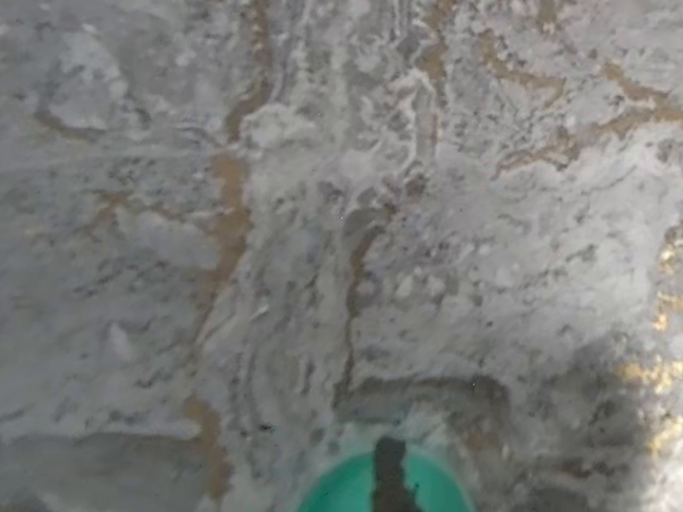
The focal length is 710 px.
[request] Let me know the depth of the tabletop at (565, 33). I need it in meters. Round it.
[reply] 0.10 m
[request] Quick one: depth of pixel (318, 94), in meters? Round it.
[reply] 0.11 m
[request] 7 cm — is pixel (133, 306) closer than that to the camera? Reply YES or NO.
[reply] NO
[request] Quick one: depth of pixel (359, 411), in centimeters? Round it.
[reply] 11 cm
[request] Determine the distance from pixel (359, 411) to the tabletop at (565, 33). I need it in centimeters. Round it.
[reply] 6 cm
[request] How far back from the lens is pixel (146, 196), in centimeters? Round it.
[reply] 11 cm
